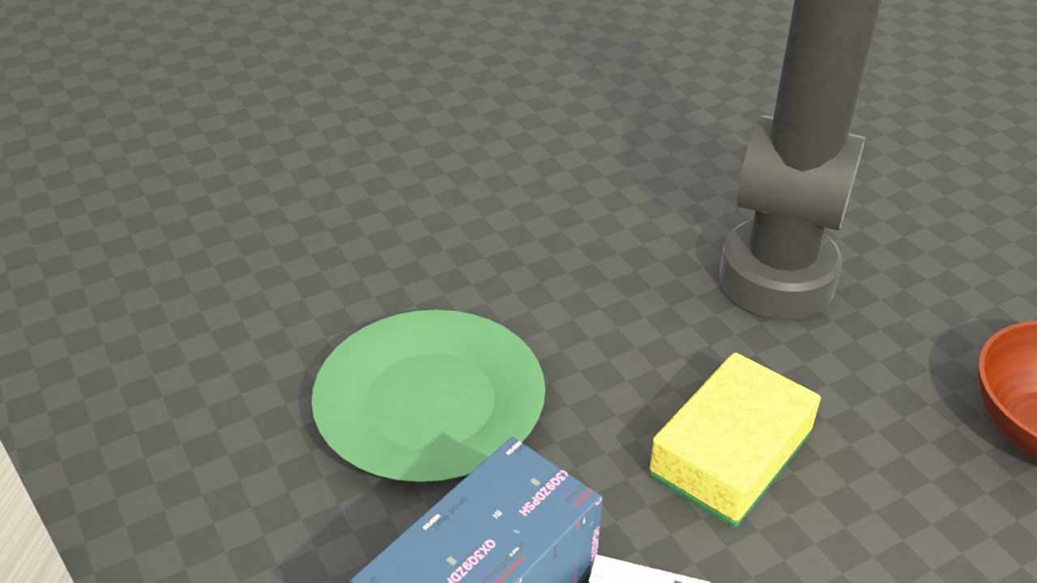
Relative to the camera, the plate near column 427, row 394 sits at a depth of 26.9 in.
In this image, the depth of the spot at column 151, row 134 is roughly 36.5 in.
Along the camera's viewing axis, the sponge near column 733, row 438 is 24.1 in out.
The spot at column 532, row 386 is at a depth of 26.6 in.
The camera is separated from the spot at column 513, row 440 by 22.6 in.
